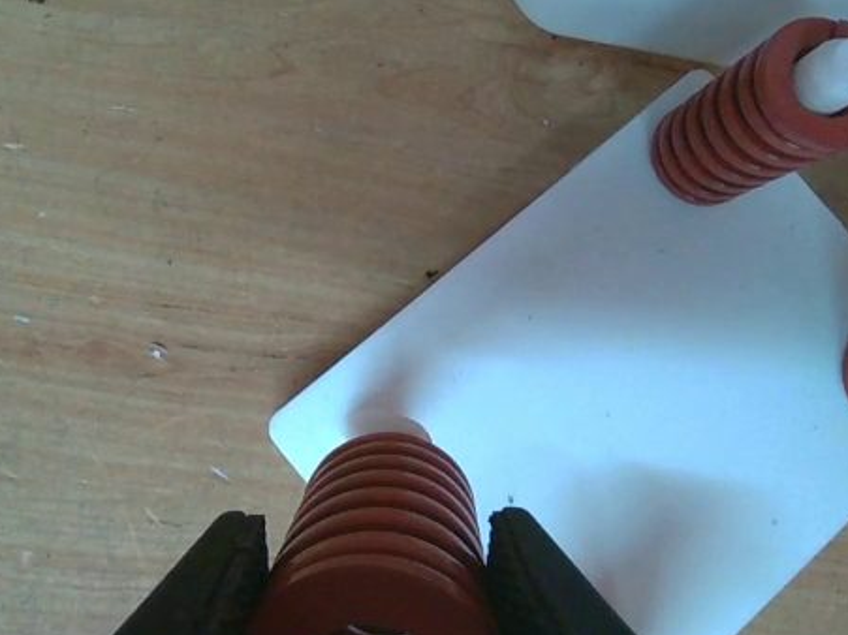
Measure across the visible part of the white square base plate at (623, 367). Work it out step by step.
Physical span ≈ 12.0 cm
Edges: (479, 247), (783, 586)
Span in the image = sqrt((783 - 479)^2 + (586 - 247)^2) = 455 px
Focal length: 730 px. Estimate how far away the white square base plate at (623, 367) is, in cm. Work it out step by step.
Distance = focal length * physical span / span in the image = 730 * 12.0 / 455 = 19.3 cm
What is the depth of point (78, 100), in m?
0.206
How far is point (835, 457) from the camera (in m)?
0.196
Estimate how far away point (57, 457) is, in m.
0.193
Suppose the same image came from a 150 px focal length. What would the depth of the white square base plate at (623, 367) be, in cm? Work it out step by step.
Distance = focal length * physical span / span in the image = 150 * 12.0 / 455 = 4.0 cm
